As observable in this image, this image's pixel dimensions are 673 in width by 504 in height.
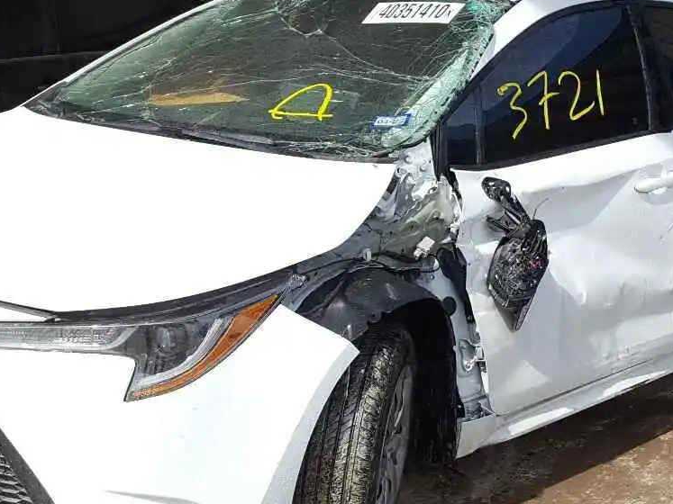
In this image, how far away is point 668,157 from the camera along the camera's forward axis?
4.32 meters

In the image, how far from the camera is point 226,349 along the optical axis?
9.56 ft

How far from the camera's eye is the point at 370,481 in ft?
10.5

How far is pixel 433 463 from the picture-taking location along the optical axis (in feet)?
12.1

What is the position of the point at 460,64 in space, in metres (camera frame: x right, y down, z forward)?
(0.36, -0.54, 3.85)

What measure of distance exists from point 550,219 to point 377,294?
0.81 meters

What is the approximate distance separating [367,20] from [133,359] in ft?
5.85

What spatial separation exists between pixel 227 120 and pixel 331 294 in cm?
92

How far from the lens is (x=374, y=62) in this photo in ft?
13.1

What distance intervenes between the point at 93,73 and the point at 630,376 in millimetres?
2031

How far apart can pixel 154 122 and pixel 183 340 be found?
1.20 metres

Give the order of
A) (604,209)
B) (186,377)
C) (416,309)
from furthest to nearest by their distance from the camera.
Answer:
1. (604,209)
2. (416,309)
3. (186,377)

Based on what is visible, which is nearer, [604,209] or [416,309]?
[416,309]

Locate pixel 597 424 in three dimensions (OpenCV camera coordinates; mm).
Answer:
(938, 621, 4813)

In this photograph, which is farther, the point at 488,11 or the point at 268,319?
the point at 488,11

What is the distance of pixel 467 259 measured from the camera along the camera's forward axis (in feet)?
11.5

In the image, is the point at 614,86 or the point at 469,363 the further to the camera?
the point at 614,86

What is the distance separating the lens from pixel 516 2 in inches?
161

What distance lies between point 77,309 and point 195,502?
1.64 ft

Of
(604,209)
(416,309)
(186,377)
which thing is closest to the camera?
(186,377)

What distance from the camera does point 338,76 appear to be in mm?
3967

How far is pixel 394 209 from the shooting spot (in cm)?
336

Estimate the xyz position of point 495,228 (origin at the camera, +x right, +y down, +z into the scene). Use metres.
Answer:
(0.43, -0.06, 3.62)
